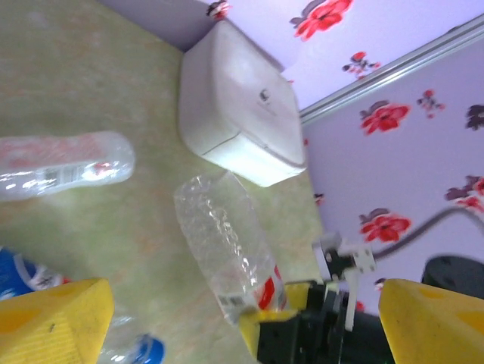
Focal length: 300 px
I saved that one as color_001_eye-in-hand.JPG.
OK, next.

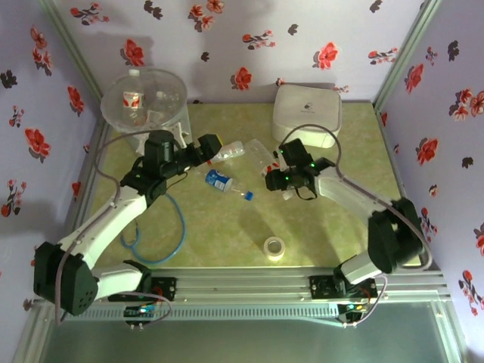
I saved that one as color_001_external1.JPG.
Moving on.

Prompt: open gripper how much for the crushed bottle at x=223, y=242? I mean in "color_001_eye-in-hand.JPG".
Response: Width-wise, the crushed bottle at x=223, y=242 comes in at 7.1 cm.

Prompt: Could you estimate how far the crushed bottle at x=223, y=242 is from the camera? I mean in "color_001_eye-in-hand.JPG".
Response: Looking through the camera, the crushed bottle at x=223, y=242 is about 26.9 cm away.

